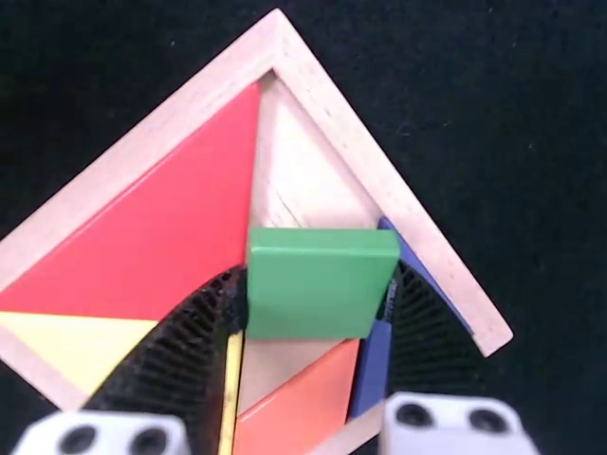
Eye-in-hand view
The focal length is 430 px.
Prompt: what is distance of the tray at pixel (379, 174) to the camera
In inches, please.
Response: The depth is 5.0 inches.

Prompt: What's the depth to the yellow triangle at pixel (66, 346), in inches?
Response: Somewhere near 5.1 inches.

Prompt: What's the depth of the red triangle at pixel (162, 238) in this frame, in inches?
Response: Looks like 4.9 inches.

Prompt: Compute the depth of the point at (194, 166) in camera coordinates. In inches, please.
Response: Around 4.7 inches.

Prompt: Give me the range from the camera to the point at (350, 116). In inches, please.
Response: 4.8 inches, roughly.

Prompt: Find the distance between the point at (193, 38) and the camera. In inches, please.
Response: Its depth is about 4.5 inches.

Prompt: What is the distance between the camera and the point at (62, 126), in inches?
Response: Roughly 4.6 inches.

Prompt: What distance separates the red triangle at pixel (162, 238) from the yellow triangle at pixel (66, 346), in inches?
Response: 1.7 inches

